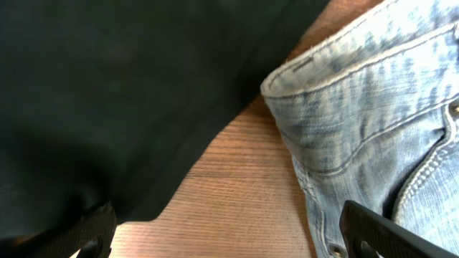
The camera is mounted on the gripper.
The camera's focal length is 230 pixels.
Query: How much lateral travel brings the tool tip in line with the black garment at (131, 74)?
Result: 0.043 m left
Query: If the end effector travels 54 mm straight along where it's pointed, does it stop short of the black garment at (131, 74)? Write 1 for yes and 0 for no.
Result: 0
